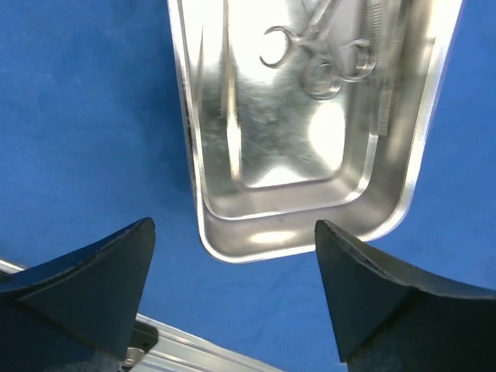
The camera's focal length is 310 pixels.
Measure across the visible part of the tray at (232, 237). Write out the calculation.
Actual span ≈ 15.9 cm
Opposite edges: (185, 131), (427, 131)
Apparent span = 427 - 185 = 242 px
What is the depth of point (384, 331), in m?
0.076
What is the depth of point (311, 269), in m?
0.310
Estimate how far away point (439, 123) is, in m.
0.262
